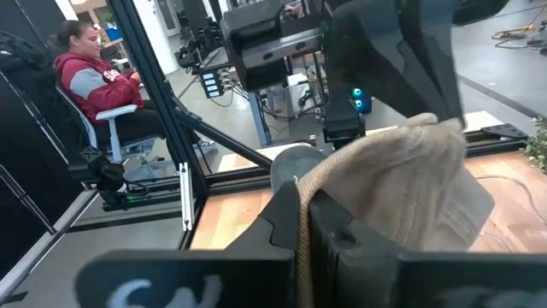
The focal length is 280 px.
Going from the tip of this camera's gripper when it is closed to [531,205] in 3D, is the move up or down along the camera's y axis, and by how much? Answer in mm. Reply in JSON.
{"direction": "down", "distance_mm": 72}

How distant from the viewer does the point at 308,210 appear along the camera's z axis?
8.6 cm

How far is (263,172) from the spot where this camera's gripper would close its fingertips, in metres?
0.606

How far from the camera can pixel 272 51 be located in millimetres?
165

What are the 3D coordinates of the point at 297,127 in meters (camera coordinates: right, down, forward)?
(0.217, -0.217, 2.437)

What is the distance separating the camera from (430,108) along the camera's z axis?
139 millimetres

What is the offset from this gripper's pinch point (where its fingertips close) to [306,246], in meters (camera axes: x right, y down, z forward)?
(0.000, 0.010, -0.025)

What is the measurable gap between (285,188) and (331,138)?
0.500 m

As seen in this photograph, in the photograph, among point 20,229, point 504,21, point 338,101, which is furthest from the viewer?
point 504,21

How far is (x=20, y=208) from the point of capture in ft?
6.305

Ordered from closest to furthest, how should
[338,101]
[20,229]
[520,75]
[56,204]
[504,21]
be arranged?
[338,101] < [20,229] < [56,204] < [520,75] < [504,21]

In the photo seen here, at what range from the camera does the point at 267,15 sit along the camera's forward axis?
0.147 m

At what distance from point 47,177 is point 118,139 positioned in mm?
1022

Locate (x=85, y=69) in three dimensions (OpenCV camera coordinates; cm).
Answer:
(-105.3, -46.8, 155.3)

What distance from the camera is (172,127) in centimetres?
59.4

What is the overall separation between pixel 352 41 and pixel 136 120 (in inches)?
68.71

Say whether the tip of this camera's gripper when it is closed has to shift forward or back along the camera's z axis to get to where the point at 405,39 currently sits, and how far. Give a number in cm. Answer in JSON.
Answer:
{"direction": "forward", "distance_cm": 4.8}

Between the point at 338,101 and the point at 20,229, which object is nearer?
the point at 338,101

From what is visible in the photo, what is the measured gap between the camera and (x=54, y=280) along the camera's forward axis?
5.608ft

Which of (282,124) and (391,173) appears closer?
(391,173)

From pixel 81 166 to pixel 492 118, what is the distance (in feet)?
3.311

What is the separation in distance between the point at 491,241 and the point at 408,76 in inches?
17.16

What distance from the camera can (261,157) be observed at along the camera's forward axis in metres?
0.647

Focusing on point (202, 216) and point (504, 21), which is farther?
point (504, 21)

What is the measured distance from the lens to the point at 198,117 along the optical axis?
600 mm

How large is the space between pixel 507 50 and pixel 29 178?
497.0 cm

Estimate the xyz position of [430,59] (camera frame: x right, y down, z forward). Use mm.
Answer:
(83, -49, 144)
